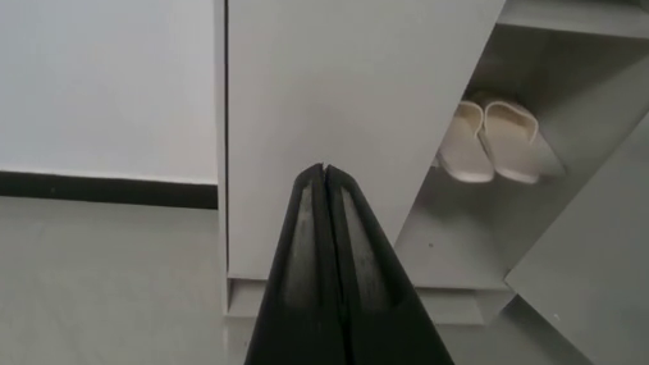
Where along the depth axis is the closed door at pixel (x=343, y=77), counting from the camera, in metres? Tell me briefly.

The closed door at pixel (x=343, y=77) has a depth from the camera of 0.467 m.

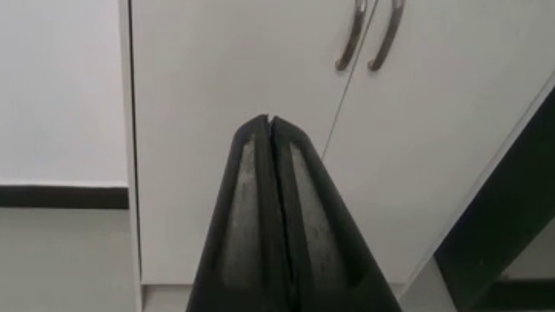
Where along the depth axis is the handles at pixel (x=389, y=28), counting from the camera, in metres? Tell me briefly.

The handles at pixel (x=389, y=28) has a depth from the camera of 0.604 m.

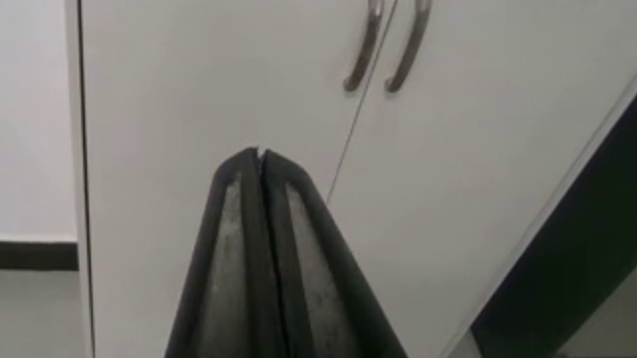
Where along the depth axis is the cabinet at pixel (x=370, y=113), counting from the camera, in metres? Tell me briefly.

The cabinet at pixel (x=370, y=113) has a depth from the camera of 0.681 m.

